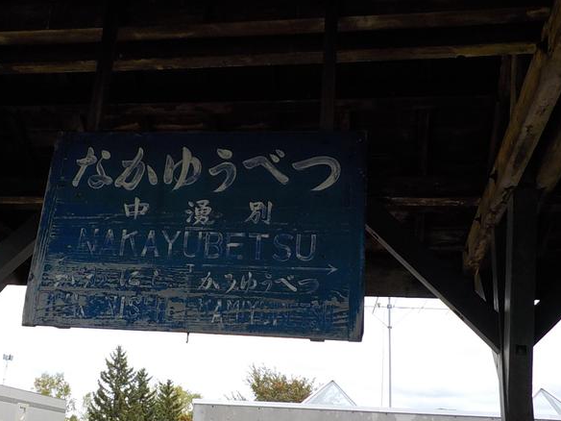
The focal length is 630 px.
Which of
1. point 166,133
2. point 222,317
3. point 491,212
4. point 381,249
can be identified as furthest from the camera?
point 381,249

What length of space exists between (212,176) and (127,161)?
0.41 m

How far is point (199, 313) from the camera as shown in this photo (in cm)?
247

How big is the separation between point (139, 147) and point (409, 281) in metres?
3.53

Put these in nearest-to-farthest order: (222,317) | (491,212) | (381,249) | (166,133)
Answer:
(222,317), (166,133), (491,212), (381,249)

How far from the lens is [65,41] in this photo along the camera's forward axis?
9.75 ft

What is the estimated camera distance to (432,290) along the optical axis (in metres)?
3.71

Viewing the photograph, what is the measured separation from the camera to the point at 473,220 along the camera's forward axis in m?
5.12

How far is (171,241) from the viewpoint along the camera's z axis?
263 cm

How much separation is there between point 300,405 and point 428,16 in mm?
11824

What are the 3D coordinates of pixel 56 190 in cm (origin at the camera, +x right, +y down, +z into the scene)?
(-102, -9, 280)

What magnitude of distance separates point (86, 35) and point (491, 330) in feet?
8.69

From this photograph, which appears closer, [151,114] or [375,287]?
[151,114]

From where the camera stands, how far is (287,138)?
110 inches

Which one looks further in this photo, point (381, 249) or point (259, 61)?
point (381, 249)

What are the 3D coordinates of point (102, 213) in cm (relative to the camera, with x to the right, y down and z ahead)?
(-79, 1, 273)

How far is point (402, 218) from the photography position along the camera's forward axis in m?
5.39

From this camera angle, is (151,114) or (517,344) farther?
(151,114)

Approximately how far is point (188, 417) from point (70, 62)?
43296mm

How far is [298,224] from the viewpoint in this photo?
8.51 ft

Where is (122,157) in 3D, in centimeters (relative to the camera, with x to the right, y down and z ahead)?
(-73, -25, 285)

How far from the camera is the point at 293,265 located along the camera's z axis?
8.21 feet

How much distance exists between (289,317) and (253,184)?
638 millimetres
